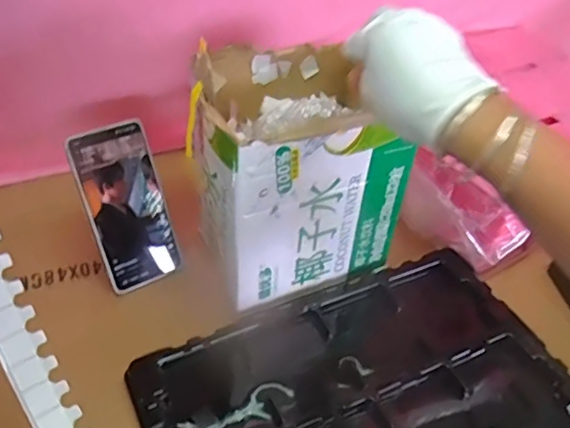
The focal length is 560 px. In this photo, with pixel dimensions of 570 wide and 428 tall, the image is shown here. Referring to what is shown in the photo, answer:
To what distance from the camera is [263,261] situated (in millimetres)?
519

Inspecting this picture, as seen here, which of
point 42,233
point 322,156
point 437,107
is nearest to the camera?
point 437,107

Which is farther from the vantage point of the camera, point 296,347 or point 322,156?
point 296,347

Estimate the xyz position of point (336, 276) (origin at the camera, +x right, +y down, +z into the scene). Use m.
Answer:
(0.054, 0.065, 0.586)

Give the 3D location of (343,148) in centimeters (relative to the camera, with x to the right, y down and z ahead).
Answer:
(4.9, -5.5, 47.1)

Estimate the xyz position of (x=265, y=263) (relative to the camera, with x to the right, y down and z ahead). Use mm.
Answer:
(-18, 47, 523)

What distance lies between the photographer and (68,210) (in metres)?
0.613

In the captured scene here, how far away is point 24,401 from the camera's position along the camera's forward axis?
0.383 metres

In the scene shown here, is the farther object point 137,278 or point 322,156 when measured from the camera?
point 137,278

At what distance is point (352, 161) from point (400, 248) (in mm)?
220

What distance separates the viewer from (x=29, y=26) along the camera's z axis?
2.291 feet

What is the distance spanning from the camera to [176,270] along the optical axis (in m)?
0.599

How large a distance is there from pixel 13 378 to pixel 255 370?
35.4 centimetres

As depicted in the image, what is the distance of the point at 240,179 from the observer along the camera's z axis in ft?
1.465

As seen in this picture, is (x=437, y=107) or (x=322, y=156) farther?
(x=322, y=156)

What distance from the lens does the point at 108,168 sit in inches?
21.48

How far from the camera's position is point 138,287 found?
578mm

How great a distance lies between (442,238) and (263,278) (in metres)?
0.220

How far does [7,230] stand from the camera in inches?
23.01

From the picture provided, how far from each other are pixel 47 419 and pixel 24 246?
25.1 cm

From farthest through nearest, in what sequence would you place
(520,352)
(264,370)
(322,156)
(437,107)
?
1. (264,370)
2. (520,352)
3. (322,156)
4. (437,107)

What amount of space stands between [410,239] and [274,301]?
0.197m

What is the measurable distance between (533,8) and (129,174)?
28.65 inches
